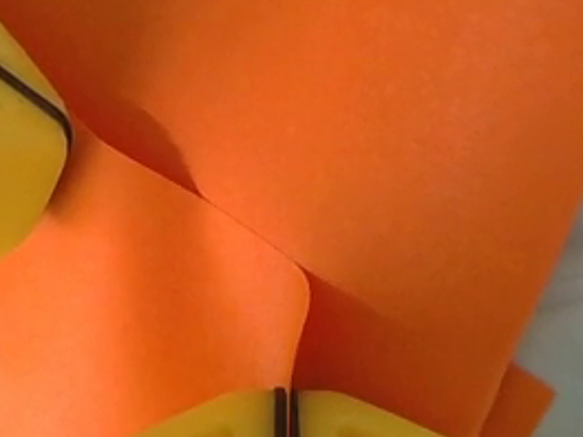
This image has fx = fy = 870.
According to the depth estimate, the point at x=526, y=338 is 8.6cm from the camera.
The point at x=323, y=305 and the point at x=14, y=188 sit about 3.4cm from each other.
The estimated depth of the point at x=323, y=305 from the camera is 9.2cm.
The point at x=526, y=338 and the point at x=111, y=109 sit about 5.1cm from each other.
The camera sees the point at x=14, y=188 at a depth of 8.7cm.
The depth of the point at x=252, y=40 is 9.0cm.
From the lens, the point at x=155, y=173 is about 9.7cm away.
